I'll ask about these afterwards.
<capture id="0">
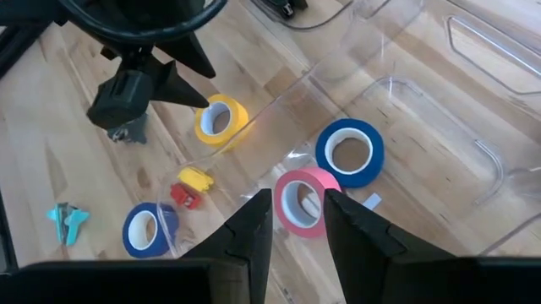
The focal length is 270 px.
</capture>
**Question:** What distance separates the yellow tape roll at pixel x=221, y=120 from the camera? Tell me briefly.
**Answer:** 33.5 cm from the camera.

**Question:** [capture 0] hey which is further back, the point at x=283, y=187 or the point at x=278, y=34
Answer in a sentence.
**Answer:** The point at x=278, y=34, it's more distant.

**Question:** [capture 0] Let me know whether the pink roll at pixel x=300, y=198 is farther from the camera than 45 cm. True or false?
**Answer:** false

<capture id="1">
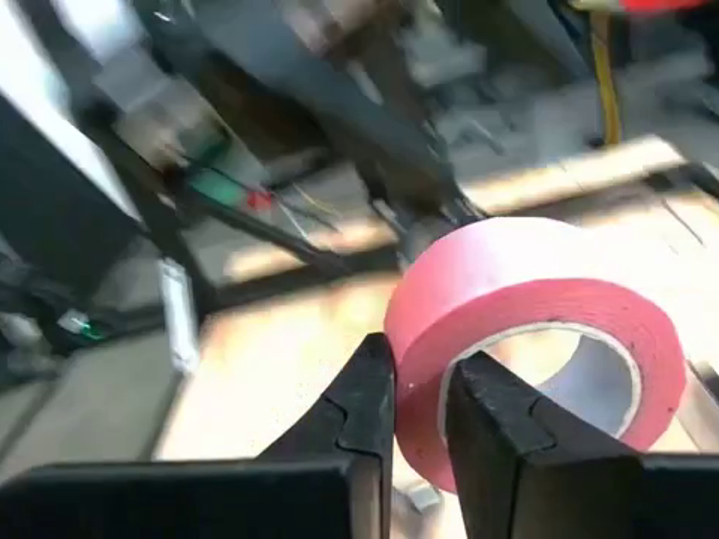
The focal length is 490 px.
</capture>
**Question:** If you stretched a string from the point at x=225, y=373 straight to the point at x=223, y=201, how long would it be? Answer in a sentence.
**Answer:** The distance is about 23.8 cm.

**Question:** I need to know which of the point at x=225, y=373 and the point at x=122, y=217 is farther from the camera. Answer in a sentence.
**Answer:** The point at x=122, y=217, it's more distant.

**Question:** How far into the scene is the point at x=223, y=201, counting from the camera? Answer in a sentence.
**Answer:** The depth is 68.9 cm.

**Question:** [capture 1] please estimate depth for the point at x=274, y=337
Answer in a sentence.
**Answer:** It's roughly 65.8 cm from the lens.

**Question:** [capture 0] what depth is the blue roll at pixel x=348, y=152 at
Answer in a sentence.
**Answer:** I'd estimate 26.7 cm.

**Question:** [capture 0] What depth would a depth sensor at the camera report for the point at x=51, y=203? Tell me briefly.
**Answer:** Maybe 41.6 cm.

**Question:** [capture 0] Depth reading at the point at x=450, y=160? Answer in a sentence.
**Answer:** The point at x=450, y=160 sits about 23.9 cm away.

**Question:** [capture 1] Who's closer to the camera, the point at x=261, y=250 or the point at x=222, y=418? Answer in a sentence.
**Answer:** Pretty sure it's the point at x=222, y=418.

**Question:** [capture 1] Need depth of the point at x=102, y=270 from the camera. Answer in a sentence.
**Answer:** I'd estimate 307.8 cm.

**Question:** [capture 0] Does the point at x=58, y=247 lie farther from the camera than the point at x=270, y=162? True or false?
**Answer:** true

